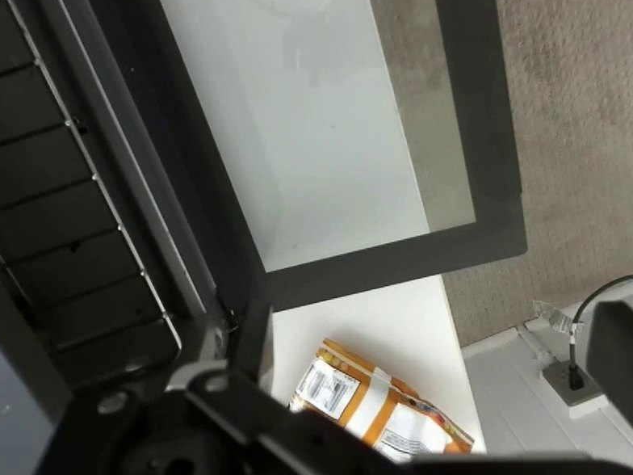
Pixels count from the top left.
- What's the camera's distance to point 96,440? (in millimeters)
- 97mm
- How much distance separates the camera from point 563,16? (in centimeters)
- 109.7cm
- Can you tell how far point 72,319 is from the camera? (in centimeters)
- 31.8cm
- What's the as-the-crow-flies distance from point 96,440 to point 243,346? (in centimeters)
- 4.0cm
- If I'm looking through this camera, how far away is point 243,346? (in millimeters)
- 131mm
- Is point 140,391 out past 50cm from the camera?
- no
